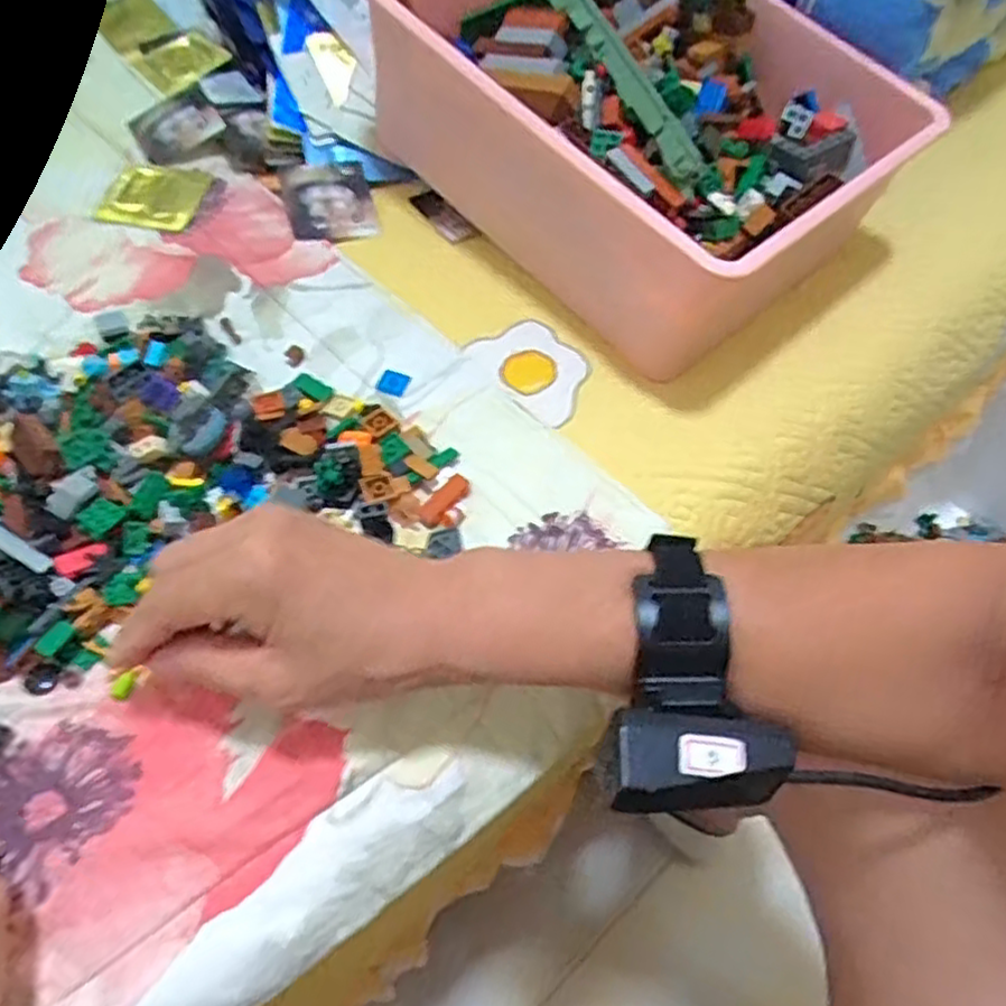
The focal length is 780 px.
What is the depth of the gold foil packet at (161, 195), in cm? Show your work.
Edges: (93, 217), (214, 178)
True size ≈ 8.7 cm
Size in pixels = √((214 - 93)² + (217 - 178)²) = 127 px
Distance from the camera = focal length · true size / size in pixels = 780 · 8.7 / 127 = 53.4 cm
